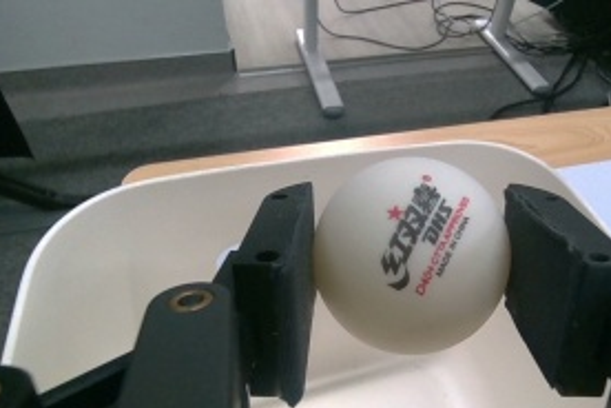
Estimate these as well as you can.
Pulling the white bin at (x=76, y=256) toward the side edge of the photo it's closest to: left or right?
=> Left.
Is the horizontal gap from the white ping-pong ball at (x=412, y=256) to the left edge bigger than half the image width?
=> Yes.
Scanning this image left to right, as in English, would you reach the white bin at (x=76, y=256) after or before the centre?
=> Before.
